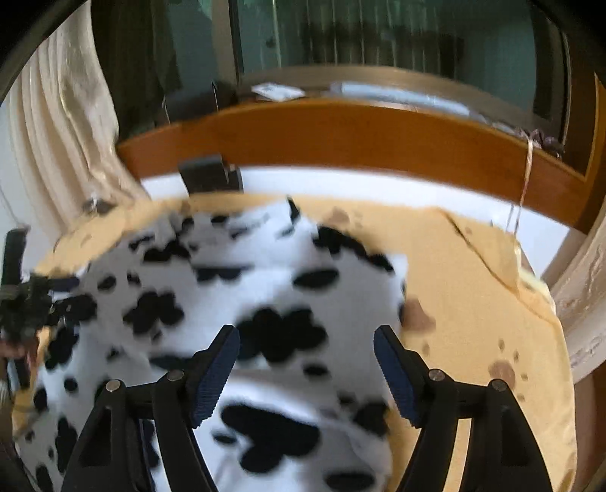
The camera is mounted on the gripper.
What is the distance between the camera and the yellow sheet located at (473,302)?

Roughly 8.3 inches from the viewpoint.

I'm wondering how far the yellow sheet located at (473,302) is from the spot at (261,277).

Roughly 9.2 inches.

Tell me the distance between the camera and the spot at (261,277).

It's about 9.1 inches away.

How far apart, point to point, are the spot at (379,162) and the spot at (327,235)?

About 6.1 inches apart.

please estimate depth for the spot at (320,424)

Roughly 5.2 inches.

distance from camera to the spot at (327,235)?

Estimated at 11.0 inches.

